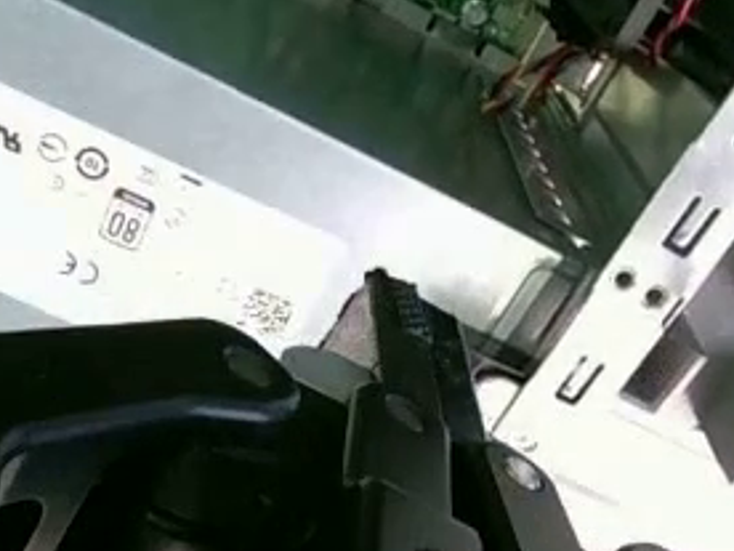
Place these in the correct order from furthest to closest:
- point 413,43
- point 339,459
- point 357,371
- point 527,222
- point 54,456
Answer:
point 413,43 > point 527,222 > point 357,371 > point 339,459 > point 54,456

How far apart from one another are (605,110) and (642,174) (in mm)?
44

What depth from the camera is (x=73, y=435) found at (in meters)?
0.095

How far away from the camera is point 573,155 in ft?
0.949

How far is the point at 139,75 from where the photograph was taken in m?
0.203

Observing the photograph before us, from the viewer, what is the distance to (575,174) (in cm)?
27.5

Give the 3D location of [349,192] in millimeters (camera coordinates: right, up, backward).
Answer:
(-4, 16, -213)

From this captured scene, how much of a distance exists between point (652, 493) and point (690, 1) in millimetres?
282

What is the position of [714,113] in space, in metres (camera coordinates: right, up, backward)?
(0.062, 0.028, -0.195)

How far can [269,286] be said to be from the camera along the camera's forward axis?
0.726 feet

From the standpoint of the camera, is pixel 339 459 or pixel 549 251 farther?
pixel 549 251

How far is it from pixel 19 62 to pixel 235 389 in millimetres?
116

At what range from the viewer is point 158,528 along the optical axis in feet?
0.355

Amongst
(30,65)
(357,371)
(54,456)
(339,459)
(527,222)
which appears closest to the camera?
(54,456)

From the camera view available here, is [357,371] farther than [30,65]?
No

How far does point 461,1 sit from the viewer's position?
0.337m

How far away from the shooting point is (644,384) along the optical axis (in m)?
0.370

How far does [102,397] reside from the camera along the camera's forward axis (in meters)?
0.100

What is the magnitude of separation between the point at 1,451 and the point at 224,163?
12.8 cm

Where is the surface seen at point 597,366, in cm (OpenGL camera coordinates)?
(4.6, -1.8, -21.4)

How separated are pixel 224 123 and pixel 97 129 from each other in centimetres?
2.5

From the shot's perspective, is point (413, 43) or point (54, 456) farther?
point (413, 43)
